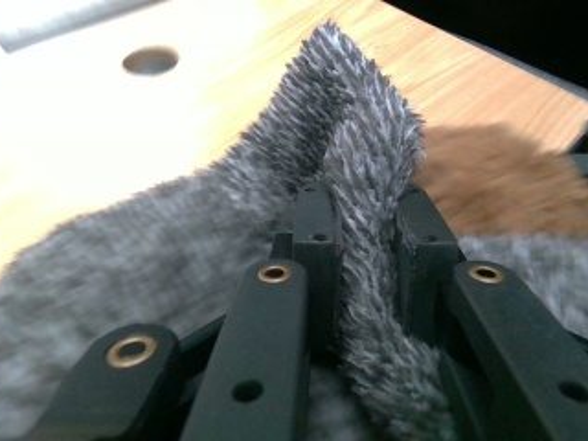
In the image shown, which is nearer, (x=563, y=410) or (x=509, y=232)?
(x=563, y=410)

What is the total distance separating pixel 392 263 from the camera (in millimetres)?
90

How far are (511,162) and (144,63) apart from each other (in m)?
0.338

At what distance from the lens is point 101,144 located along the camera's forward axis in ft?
1.014

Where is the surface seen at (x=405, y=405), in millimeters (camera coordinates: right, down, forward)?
(21, 35, 73)

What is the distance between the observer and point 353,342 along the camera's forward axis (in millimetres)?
83

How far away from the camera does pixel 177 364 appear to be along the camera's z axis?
0.064 metres

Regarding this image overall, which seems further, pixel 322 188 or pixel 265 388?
pixel 322 188

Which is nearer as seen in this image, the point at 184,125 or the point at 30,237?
the point at 30,237

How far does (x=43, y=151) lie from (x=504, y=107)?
14.53 inches

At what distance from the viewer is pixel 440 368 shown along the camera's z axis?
7.4 centimetres

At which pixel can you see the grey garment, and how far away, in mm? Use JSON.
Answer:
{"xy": [348, 138], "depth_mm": 105}

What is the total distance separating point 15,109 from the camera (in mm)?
333

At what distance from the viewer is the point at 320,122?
0.405 feet

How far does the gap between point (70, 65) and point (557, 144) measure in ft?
1.385

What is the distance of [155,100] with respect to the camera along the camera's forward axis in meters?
0.339

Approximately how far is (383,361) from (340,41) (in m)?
0.093

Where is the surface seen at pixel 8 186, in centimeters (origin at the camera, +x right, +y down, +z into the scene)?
(-19.2, -2.3, 28.6)
